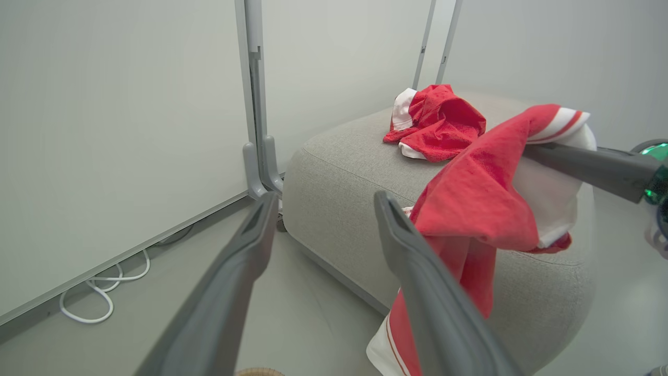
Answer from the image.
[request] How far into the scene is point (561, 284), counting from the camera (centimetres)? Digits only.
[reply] 30.0
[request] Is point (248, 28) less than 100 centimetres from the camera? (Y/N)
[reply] Y
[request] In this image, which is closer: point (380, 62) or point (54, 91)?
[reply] point (54, 91)
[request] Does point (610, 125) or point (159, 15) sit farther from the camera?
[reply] point (610, 125)
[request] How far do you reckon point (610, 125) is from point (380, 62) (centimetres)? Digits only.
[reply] 98.2
